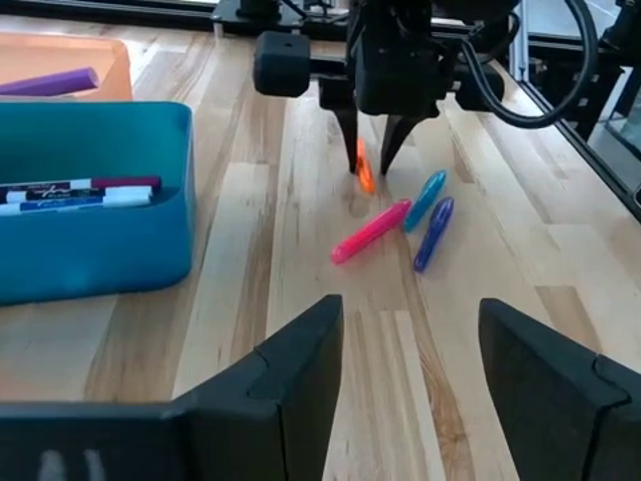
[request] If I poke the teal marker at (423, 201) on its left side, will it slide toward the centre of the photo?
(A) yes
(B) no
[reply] (B) no
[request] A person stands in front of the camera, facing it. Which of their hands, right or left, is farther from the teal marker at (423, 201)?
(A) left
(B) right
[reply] (B) right
